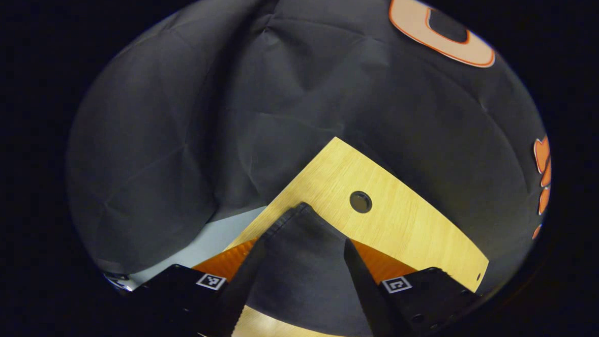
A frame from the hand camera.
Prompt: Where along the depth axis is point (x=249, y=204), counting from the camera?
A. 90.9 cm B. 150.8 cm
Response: A

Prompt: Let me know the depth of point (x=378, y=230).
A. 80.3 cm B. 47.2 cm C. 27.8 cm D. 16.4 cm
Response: C

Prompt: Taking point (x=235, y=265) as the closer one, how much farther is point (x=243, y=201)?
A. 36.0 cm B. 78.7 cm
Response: B

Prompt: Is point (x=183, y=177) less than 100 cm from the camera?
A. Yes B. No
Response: A

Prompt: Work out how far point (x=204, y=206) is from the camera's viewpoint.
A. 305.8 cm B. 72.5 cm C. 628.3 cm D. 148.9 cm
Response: B

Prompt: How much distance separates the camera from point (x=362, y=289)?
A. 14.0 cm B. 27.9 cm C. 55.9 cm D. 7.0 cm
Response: D

